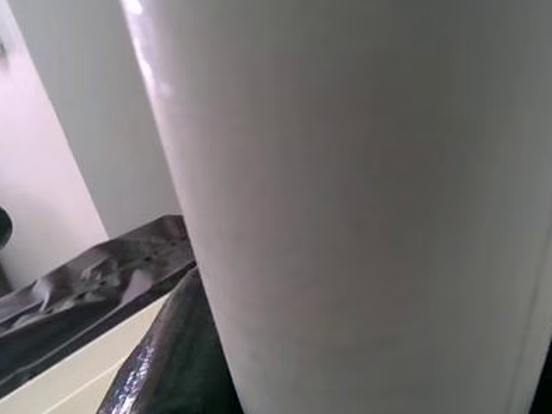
Query: What is the depth value of point (298,11)?
Result: 4.6 cm from the camera.
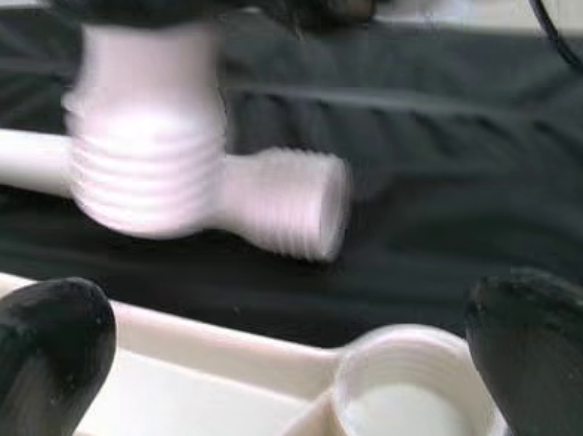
Query: What is the depth value of point (413,417)?
Result: 21.9 cm from the camera.
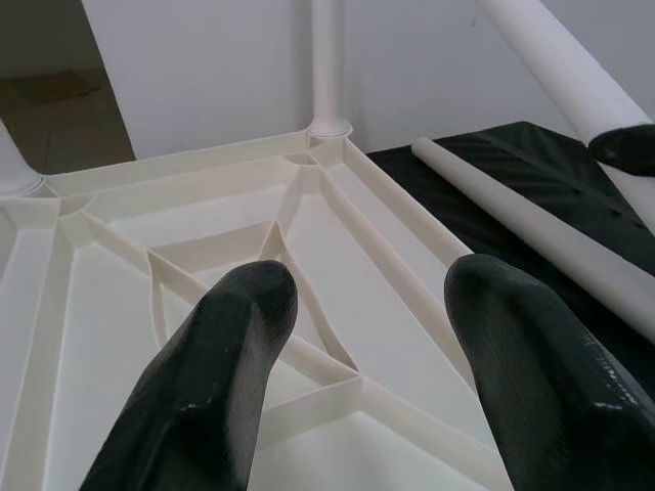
Query: What is the depth value of point (229,316)?
Result: 6.9 cm from the camera.
